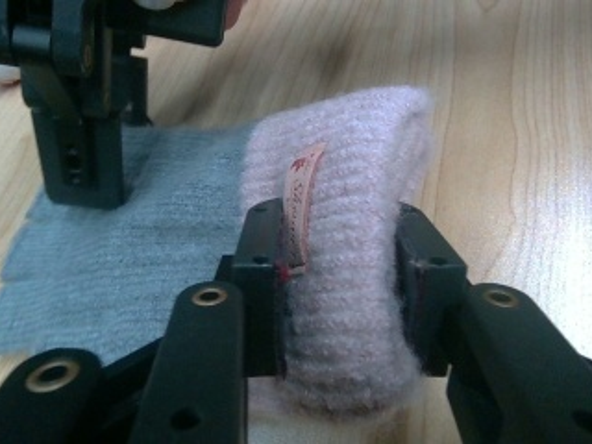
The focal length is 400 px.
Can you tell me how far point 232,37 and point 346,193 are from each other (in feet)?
0.501

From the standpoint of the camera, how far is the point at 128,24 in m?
0.111

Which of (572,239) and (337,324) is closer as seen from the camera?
(337,324)

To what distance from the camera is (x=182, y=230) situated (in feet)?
0.418

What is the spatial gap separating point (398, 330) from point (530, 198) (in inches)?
2.78

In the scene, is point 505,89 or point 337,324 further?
point 505,89

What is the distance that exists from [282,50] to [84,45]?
0.117 m

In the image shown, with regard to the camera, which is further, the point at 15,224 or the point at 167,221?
the point at 15,224

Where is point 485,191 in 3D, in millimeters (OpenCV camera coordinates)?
(60, -10, 126)

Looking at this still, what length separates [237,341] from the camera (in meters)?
0.060

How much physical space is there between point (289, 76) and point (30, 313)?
13.6 cm

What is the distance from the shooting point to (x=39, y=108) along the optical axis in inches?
4.34

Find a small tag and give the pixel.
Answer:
(300, 209)

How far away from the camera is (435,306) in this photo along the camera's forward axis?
7.6cm

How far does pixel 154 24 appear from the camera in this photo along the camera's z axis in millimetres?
112

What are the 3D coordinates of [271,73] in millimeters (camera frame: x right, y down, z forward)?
(-11, -69, 185)

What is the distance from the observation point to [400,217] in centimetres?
9.4

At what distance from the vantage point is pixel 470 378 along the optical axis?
66mm
